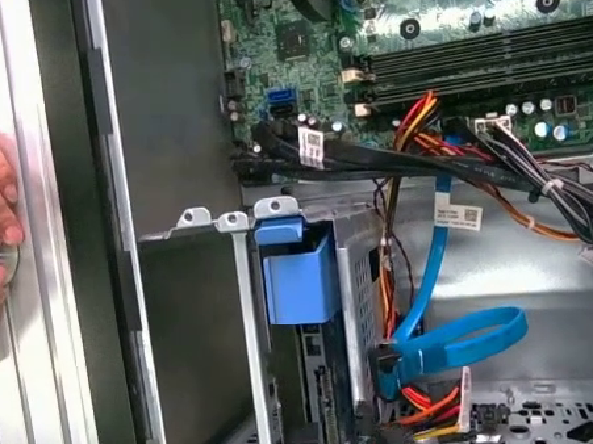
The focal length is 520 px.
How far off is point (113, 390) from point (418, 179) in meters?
0.21

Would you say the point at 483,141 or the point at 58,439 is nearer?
the point at 483,141

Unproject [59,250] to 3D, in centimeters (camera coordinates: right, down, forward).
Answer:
(-19.0, 2.3, 42.4)

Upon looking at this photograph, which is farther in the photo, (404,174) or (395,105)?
(395,105)

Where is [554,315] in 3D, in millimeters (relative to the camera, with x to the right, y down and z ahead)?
(157, 57, 309)

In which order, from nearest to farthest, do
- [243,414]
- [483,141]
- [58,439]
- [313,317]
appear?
[313,317], [483,141], [243,414], [58,439]

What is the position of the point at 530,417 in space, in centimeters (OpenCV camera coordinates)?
(13.4, 11.2, 28.9)

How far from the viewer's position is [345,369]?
0.670ft

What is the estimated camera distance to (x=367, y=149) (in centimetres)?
24.6

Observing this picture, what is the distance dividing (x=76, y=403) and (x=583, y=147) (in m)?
0.42

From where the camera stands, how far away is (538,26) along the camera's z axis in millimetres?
280

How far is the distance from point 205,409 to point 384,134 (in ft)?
0.61

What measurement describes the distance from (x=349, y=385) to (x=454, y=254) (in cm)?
15.0

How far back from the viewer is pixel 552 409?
29.4 cm

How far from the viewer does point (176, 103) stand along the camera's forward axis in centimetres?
27.3

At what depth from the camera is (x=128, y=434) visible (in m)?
0.20

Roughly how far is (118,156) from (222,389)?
153mm

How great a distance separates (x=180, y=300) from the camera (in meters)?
0.27

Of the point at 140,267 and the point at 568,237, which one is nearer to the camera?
the point at 140,267

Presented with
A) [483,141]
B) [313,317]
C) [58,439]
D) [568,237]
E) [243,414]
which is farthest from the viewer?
[58,439]

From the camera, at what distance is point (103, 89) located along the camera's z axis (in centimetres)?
20.0

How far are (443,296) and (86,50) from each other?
0.24m

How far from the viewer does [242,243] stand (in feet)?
0.66
